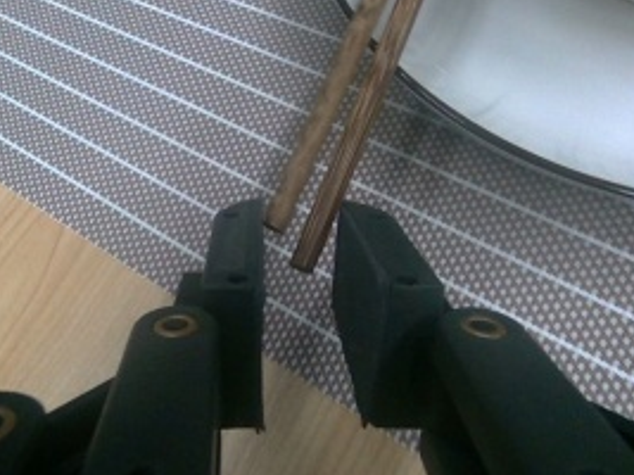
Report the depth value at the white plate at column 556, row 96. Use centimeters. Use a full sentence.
Along the camera's viewing axis, the white plate at column 556, row 96 is 13.0 cm out.
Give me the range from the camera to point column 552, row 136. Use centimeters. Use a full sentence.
The image puts point column 552, row 136 at a depth of 12.3 cm.
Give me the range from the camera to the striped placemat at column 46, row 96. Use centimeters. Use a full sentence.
The distance between the lens and the striped placemat at column 46, row 96 is 15.8 cm.
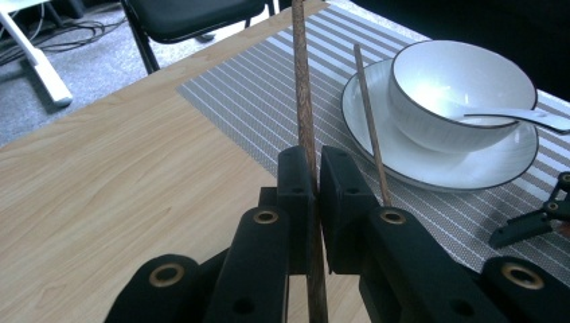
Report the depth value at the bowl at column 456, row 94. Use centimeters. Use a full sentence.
Along the camera's viewing axis, the bowl at column 456, row 94 is 27.3 cm out.
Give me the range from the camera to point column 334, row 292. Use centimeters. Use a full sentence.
The image puts point column 334, row 292 at a depth of 21.0 cm.
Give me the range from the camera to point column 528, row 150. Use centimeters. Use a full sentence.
The distance between the lens and point column 528, row 150 is 24.8 cm.
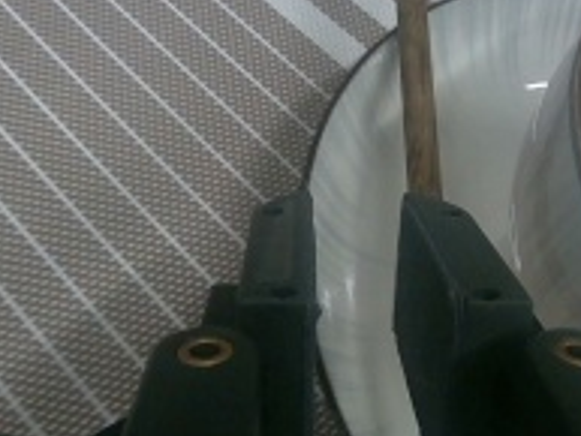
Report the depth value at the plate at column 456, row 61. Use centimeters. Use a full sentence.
Along the camera's viewing axis, the plate at column 456, row 61 is 17.6 cm out.
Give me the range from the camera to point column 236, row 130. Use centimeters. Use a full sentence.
The image puts point column 236, row 130 at a depth of 17.9 cm.
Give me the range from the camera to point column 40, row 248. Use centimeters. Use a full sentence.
The distance between the lens and point column 40, row 248 is 15.7 cm.
